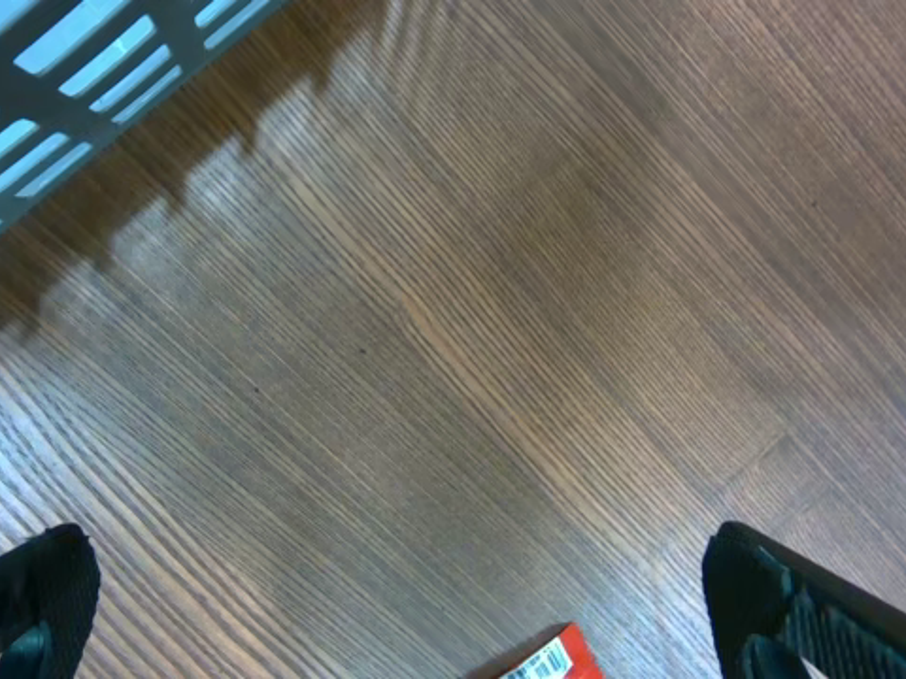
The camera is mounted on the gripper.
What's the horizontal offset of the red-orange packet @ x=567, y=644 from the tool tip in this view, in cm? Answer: Estimate: 7.3 cm right.
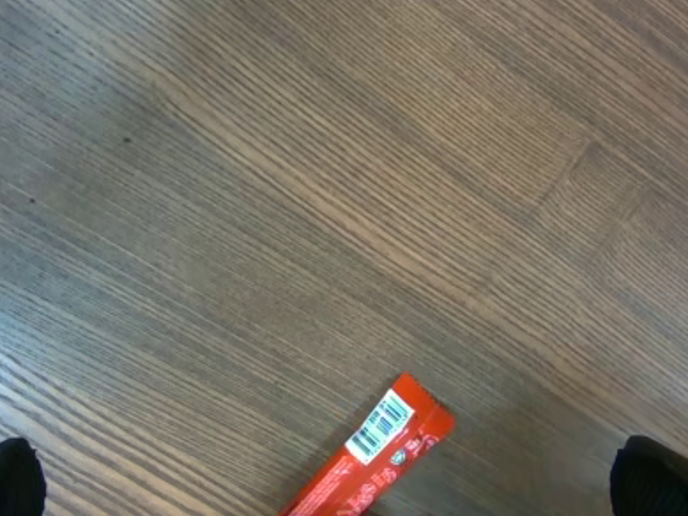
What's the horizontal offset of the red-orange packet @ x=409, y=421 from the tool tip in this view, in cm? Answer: Estimate: 3.5 cm right.
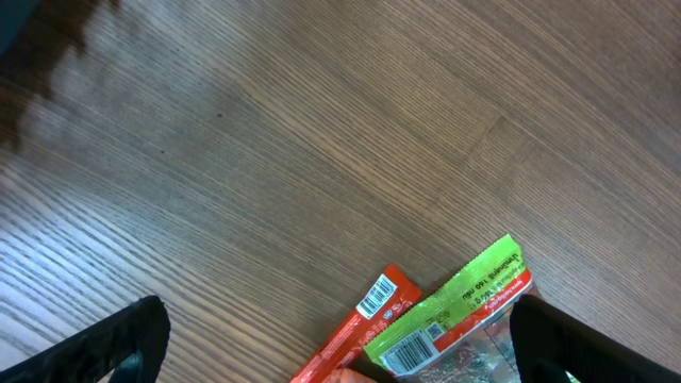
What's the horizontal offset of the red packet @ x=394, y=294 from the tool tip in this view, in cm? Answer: Estimate: 4.0 cm right.
